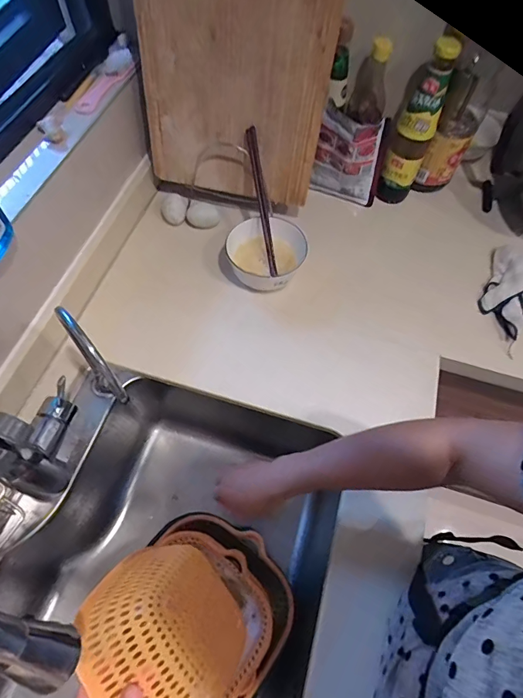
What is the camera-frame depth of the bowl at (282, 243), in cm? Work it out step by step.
Opposite edges: (225, 252), (307, 252)
Physical size across the view ≈ 13.8 cm
Apparent size = 307 − 225 = 82 px
Focal length ≈ 410 px
Distance from the camera = focal length × physical size ÷ apparent size = 410 × 13.8 ÷ 82 = 69.0 cm
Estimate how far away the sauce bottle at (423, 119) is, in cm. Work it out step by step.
Opposite edges: (444, 36), (388, 203)
Physical size across the view ≈ 28.8 cm
Apparent size = √((444 − 388)² + (203 − 36)²) = 176 px
Distance from the camera = focal length × physical size ÷ apparent size = 410 × 28.8 ÷ 176 = 67.1 cm
